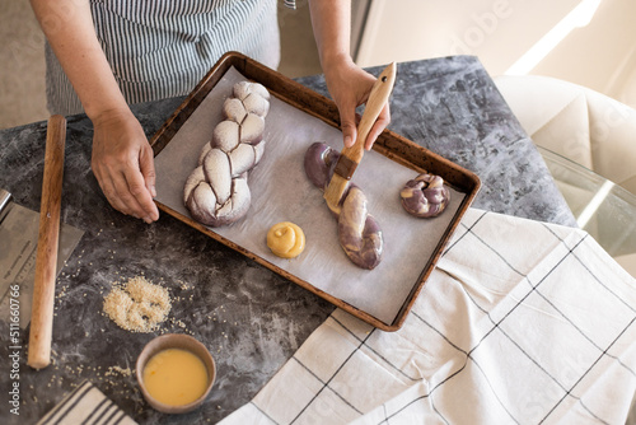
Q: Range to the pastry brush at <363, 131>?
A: 1.23 m
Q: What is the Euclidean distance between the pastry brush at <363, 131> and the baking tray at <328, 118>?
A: 0.15 m
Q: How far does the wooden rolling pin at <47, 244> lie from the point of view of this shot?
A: 1.18 m
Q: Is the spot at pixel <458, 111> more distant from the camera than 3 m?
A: no
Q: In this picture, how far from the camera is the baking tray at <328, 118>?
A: 1.37 m
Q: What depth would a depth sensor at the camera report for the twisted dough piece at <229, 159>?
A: 1.28 m
